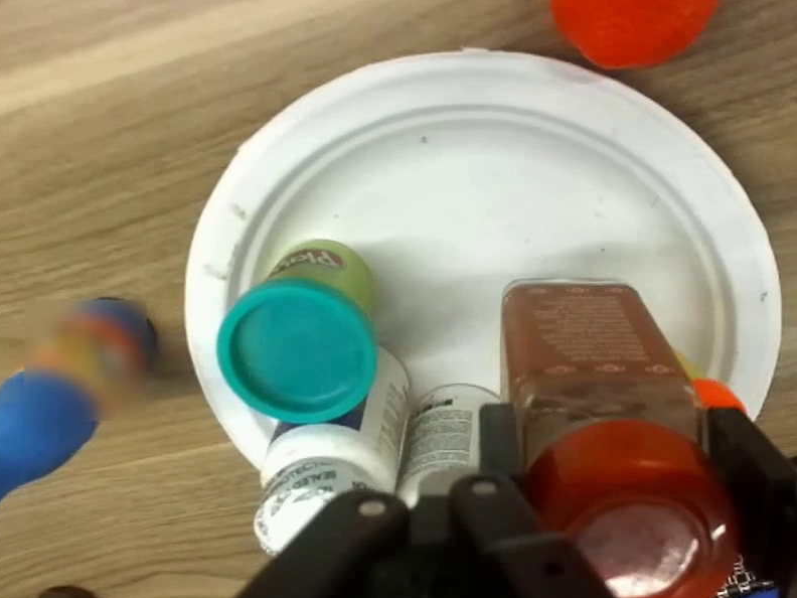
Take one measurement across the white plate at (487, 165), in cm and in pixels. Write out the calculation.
Real size: about 19.6 cm
Opposite edges: (186, 275), (758, 218)
Size in pixels = sqrt((758 - 186)^2 + (275 - 218)^2) = 575 px
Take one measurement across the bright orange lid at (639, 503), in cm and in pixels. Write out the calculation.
Real size: about 4.1 cm
Opposite edges: (568, 435), (722, 584)
Size in pixels = sqrt((722 - 568)^2 + (584 - 435)^2) = 214 px
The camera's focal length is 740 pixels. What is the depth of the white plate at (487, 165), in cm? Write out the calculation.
Depth = focal length * real size / size in pixels = 740 * 19.6 / 575 = 25.2 cm
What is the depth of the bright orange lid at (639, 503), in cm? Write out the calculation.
Depth = focal length * real size / size in pixels = 740 * 4.1 / 214 = 14.2 cm
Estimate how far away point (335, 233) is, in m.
0.271
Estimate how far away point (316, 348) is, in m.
0.237
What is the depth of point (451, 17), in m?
0.231
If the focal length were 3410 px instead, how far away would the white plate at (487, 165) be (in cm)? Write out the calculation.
Depth = focal length * real size / size in pixels = 3410 * 19.6 / 575 = 116.2 cm
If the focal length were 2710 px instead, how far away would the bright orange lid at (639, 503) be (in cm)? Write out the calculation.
Depth = focal length * real size / size in pixels = 2710 * 4.1 / 214 = 51.9 cm
